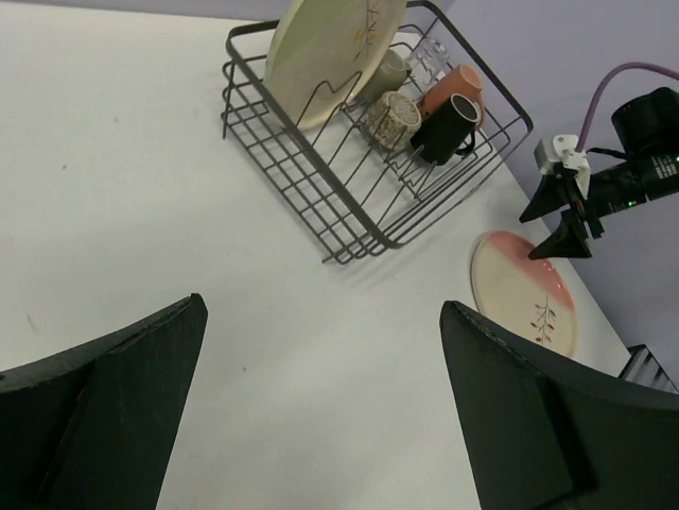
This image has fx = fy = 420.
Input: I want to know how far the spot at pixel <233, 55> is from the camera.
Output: Looking through the camera, the spot at pixel <233, 55> is about 36.1 centimeters away.
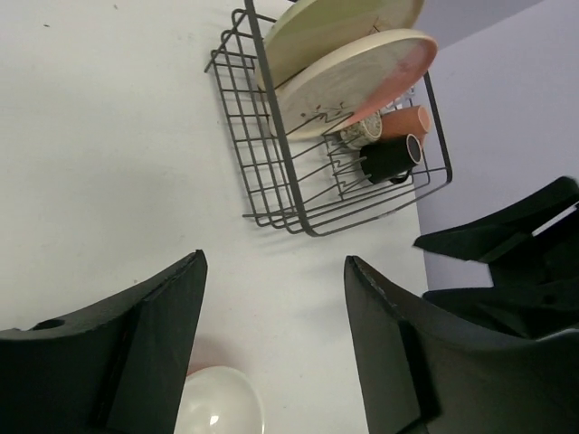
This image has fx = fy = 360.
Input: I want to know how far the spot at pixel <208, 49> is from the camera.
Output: Looking through the camera, the spot at pixel <208, 49> is about 42.3 centimeters away.
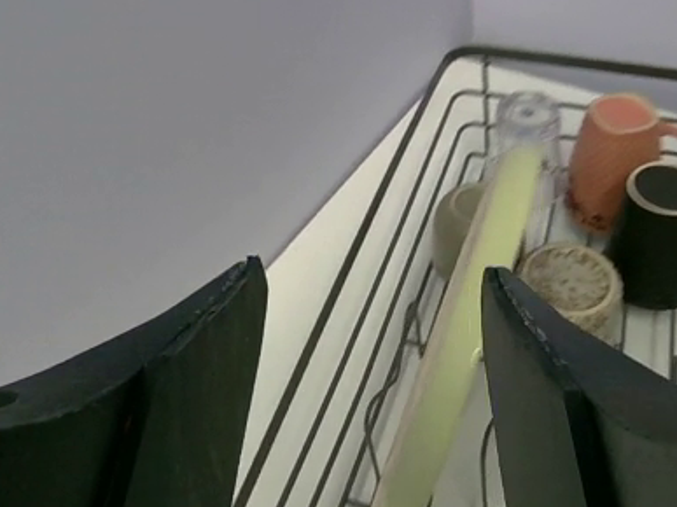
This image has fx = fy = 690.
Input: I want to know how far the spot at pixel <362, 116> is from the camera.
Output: Looking through the camera, the spot at pixel <362, 116> is about 58.4 centimeters away.
